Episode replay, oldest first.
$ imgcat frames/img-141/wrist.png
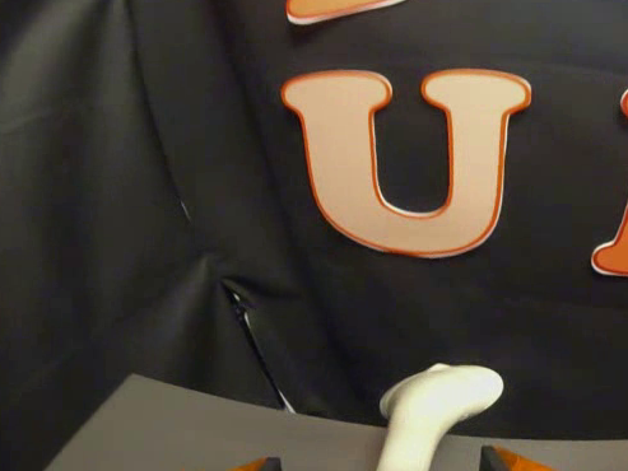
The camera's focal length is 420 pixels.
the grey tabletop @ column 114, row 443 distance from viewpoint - 31.9cm
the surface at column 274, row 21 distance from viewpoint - 55.4cm
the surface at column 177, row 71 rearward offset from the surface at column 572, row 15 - 24.2cm
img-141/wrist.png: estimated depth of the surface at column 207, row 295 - 80.6cm
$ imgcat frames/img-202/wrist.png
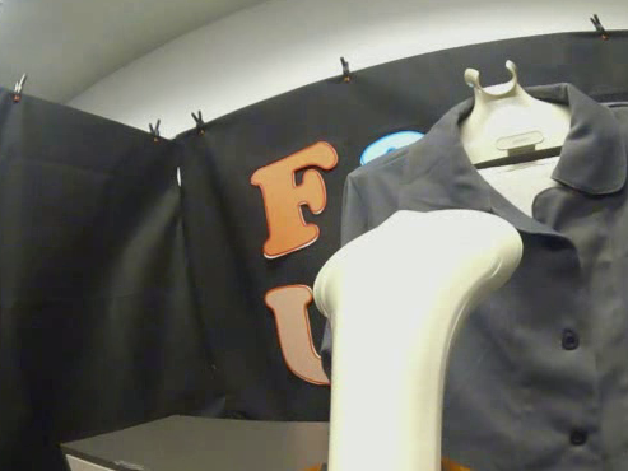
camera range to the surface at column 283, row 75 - 197.7cm
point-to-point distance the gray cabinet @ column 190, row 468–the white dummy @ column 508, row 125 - 63.3cm
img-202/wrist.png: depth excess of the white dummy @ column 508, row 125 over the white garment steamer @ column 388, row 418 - 30.5cm
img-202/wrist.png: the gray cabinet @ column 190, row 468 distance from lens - 46.3cm
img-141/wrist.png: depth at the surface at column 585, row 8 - 37.5cm
